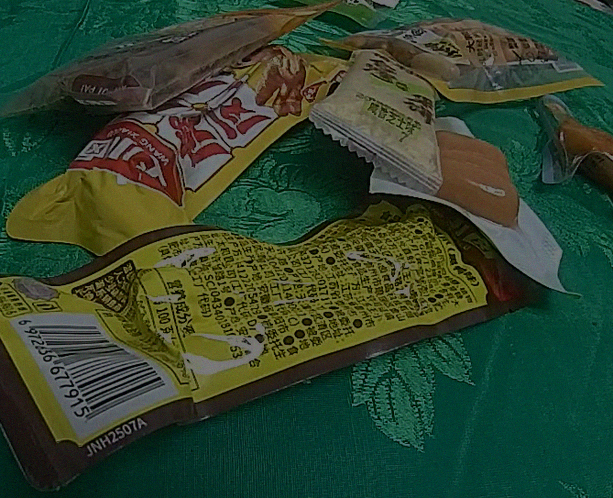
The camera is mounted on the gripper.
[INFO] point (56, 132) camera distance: 20.1 centimetres
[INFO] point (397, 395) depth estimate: 13.5 centimetres
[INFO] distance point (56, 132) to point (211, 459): 14.7 centimetres
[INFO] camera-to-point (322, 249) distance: 14.7 centimetres
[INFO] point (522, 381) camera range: 14.6 centimetres
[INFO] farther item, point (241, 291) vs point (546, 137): Point (546, 137)
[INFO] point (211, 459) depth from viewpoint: 11.5 centimetres
